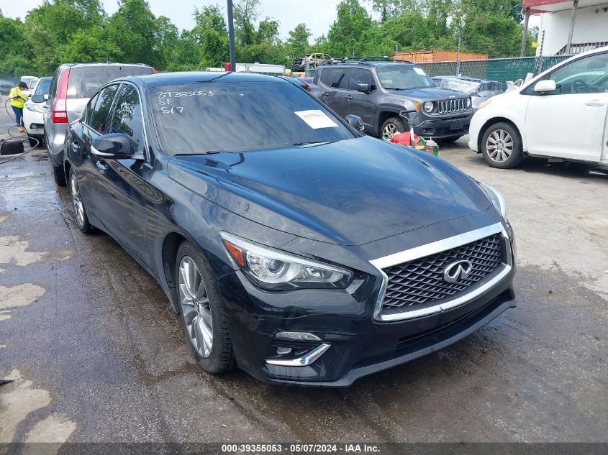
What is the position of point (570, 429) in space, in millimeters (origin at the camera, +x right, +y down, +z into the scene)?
(1286, 977, 2490)

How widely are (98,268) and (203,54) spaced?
52505 mm

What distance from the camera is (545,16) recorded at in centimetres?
2766

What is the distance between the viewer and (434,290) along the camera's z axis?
2.53 meters

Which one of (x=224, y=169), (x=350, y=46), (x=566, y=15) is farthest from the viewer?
(x=350, y=46)

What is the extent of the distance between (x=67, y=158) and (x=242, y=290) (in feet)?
14.3

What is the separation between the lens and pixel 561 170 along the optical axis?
8391 millimetres

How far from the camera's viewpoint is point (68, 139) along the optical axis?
5.87 m

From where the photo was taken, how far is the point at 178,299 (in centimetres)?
324

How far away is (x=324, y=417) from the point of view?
2637mm

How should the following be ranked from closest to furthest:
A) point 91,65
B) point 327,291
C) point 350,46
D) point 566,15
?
point 327,291
point 91,65
point 566,15
point 350,46

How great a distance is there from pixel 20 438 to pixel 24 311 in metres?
1.62

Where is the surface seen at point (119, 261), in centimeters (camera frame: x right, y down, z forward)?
(-177, 32, 495)

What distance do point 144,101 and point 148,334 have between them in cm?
170

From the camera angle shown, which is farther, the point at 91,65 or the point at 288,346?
the point at 91,65

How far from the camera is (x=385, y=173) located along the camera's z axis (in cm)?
318

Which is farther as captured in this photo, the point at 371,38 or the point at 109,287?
the point at 371,38

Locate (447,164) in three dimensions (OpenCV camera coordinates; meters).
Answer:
(1.00, -0.44, 3.57)

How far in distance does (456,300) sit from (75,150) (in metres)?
4.42

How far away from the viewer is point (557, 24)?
89.5ft

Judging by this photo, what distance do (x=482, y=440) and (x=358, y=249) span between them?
3.54 ft

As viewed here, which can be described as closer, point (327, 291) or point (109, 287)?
point (327, 291)

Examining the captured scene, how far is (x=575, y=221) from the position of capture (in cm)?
575
